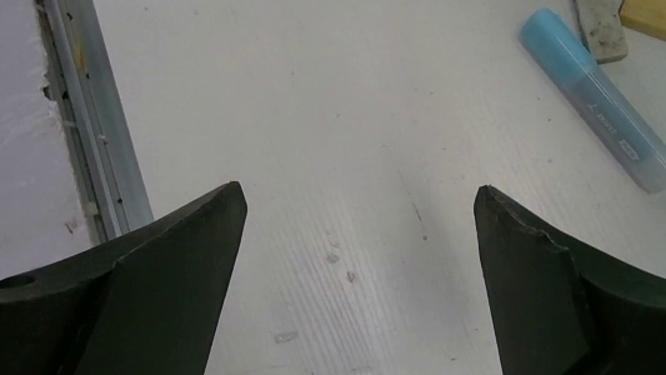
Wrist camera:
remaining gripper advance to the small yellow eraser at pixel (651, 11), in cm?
about 14.8 cm

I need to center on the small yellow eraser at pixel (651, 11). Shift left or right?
right

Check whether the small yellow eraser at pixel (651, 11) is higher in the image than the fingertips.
yes

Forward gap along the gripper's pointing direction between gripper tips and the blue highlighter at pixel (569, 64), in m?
about 0.122 m

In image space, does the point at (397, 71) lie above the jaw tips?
yes

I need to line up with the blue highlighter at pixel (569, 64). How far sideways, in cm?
11.0 cm right

